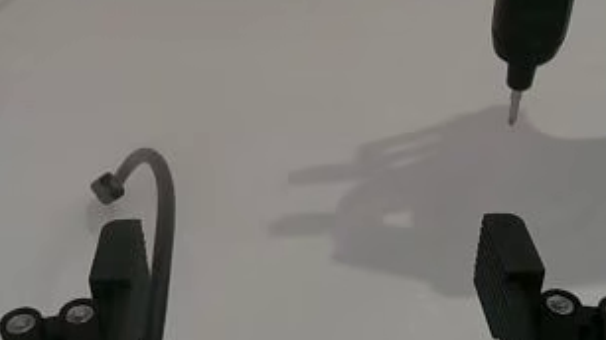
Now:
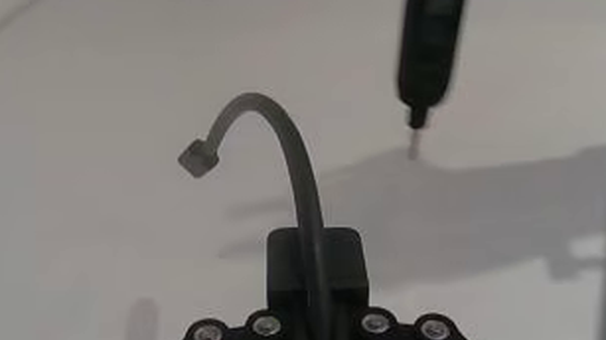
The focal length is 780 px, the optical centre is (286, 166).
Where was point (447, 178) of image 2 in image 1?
[558, 150]
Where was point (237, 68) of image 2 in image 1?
out of view
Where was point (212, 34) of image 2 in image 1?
out of view
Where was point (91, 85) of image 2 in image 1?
[166, 12]
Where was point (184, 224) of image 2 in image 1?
[240, 188]
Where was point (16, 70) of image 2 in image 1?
out of view
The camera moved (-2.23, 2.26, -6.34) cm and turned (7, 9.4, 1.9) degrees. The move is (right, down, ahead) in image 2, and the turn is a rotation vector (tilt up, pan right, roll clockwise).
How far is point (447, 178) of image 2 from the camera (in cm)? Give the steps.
In image 1: (558, 150)
Lens distortion: small
Without the rotation = (558, 150) rotated by (-7, -9.4, -1.9) degrees = (423, 238)
Parallax in y = 238 − 178 = 60 px
Pixels from centre = 238 − 166 = 72 px
Depth = (focal length × move down − pixels from centre × move ahead) / parallax = (780 × 2.26 − 72 × (-6.34)) / 60 = (1762.8 − (-456.48)) / 60 = 2219.28 / 60 = 37.0 cm
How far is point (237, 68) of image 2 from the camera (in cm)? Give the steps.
In image 1: out of view, so can't triangulate
Depth ≈ 52.3 cm
